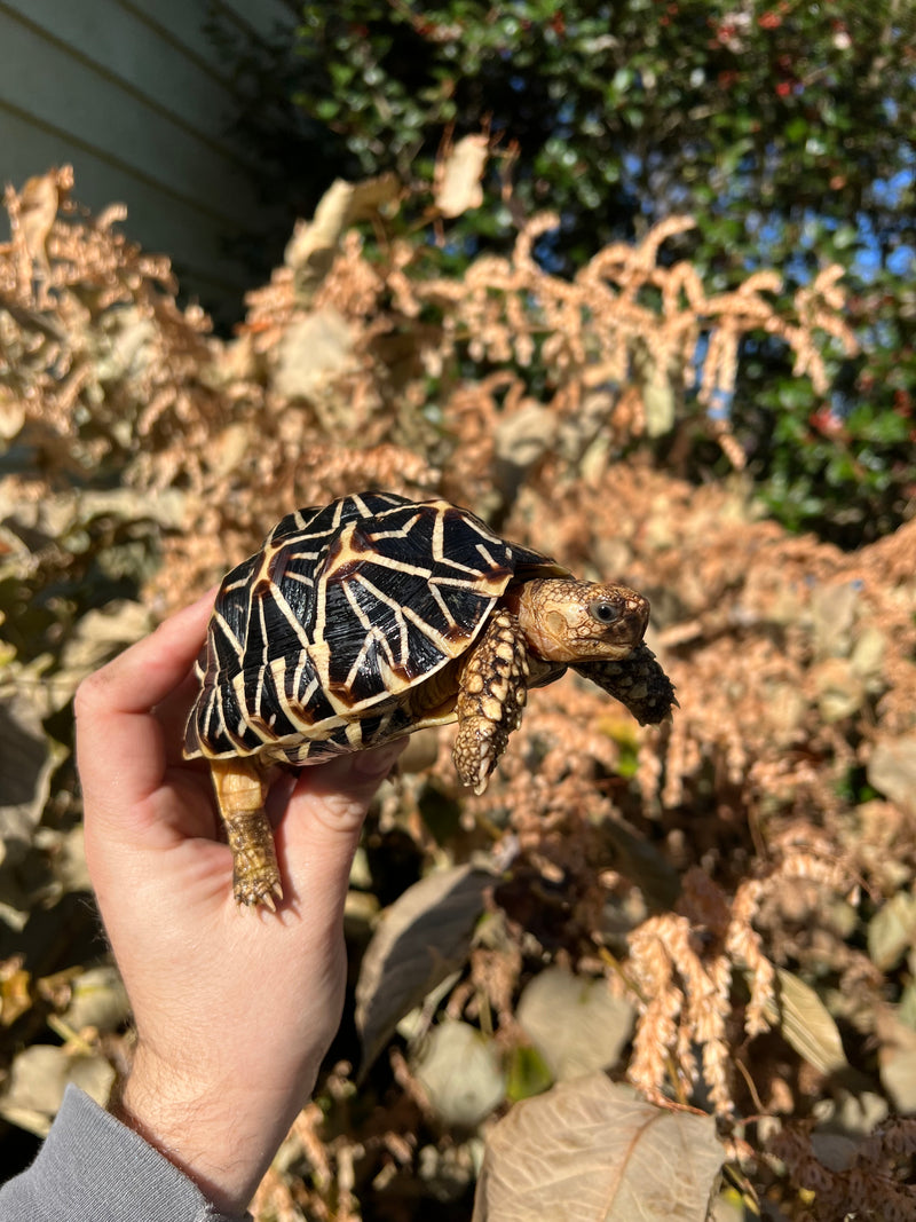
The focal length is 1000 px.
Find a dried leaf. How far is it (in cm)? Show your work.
Position in the image: (417, 948)
Opposite edges: (363, 1071), (471, 865)
Span in the image = √((471 − 363)² + (1071 − 865)²) = 233 px
Actual span ≈ 8.5 cm
Depth = focal length × actual span / span in the image = 1000 × 8.5 / 233 = 36.5 cm
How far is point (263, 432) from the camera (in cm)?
45.2
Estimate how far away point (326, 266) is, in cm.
43.6
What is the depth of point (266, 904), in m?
0.317
